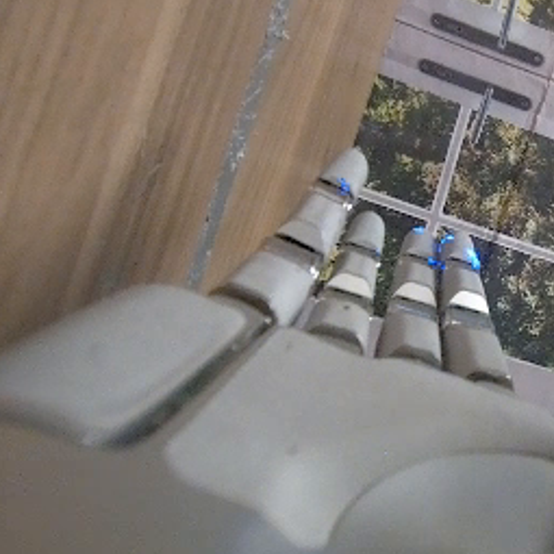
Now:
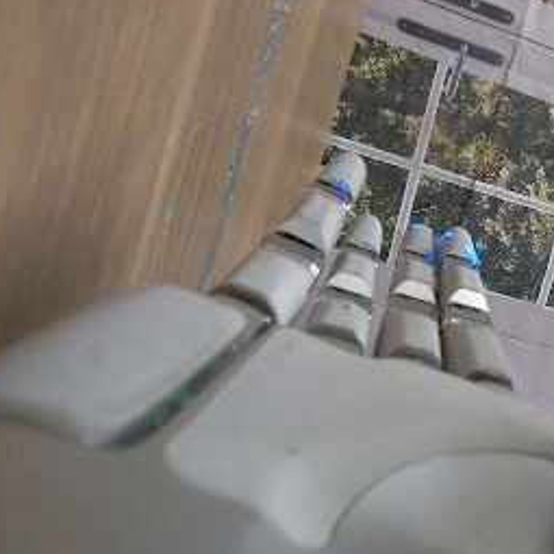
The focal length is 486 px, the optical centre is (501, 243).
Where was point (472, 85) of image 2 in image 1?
[497, 131]
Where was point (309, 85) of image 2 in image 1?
[316, 126]
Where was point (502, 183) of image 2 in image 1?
[528, 237]
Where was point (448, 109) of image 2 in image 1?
[471, 156]
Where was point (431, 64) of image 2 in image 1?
[453, 107]
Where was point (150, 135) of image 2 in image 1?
[71, 178]
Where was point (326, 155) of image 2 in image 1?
hidden
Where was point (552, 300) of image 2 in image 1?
out of view
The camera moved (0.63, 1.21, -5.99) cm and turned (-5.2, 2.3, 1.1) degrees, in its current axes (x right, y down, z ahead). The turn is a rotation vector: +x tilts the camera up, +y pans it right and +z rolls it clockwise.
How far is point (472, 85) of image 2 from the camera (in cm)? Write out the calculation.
In image 1: (497, 131)
Lens distortion: small, but non-square pixels can throw off triangulation
Estimated depth ≈ 57.5 cm
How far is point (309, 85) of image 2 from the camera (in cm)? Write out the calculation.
In image 1: (316, 126)
Lens distortion: small, but non-square pixels can throw off triangulation
Estimated depth ≈ 41.7 cm
